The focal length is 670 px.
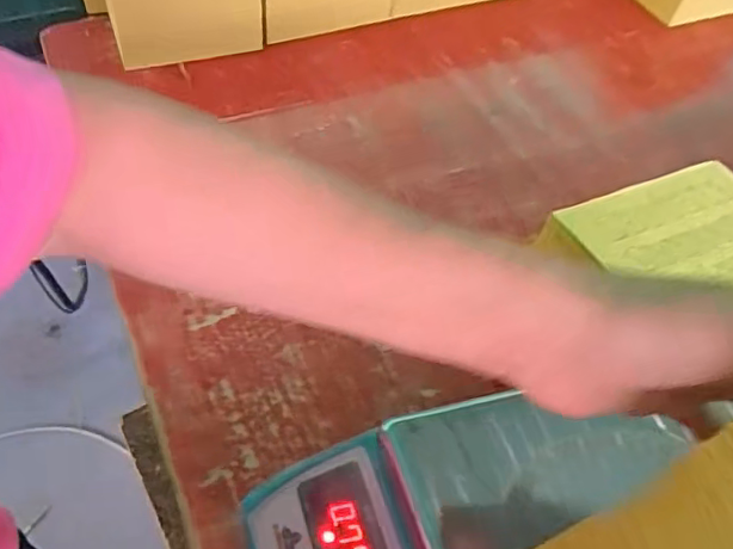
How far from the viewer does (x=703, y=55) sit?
870 mm

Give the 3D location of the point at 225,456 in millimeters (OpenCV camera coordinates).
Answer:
(-105, 133, 475)

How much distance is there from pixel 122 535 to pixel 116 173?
3.767ft

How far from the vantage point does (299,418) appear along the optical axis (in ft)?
1.65

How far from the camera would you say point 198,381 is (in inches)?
19.96

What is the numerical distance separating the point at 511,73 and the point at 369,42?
0.17m

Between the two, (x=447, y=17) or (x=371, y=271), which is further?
(x=447, y=17)

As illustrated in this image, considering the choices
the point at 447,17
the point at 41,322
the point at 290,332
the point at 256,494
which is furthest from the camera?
the point at 41,322

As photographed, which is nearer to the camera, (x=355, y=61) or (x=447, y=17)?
(x=355, y=61)

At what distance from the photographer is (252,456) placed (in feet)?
1.57

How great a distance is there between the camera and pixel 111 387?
4.450ft

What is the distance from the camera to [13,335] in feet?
4.38

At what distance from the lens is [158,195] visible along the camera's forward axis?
27.4 centimetres

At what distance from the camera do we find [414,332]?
28.2 cm

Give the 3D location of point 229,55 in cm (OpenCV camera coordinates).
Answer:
(-15.4, -24.2, 72.7)

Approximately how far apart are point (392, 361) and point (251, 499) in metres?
0.17

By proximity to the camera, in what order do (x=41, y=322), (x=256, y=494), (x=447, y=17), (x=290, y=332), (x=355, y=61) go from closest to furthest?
(x=256, y=494) → (x=290, y=332) → (x=355, y=61) → (x=447, y=17) → (x=41, y=322)

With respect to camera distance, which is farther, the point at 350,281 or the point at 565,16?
the point at 565,16

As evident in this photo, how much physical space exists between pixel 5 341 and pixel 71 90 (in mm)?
1254

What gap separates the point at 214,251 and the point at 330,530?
0.20 meters

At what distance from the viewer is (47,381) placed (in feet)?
4.35

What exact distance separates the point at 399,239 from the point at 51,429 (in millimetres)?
1259

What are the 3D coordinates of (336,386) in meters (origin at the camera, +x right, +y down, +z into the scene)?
(-0.027, 0.088, 0.528)
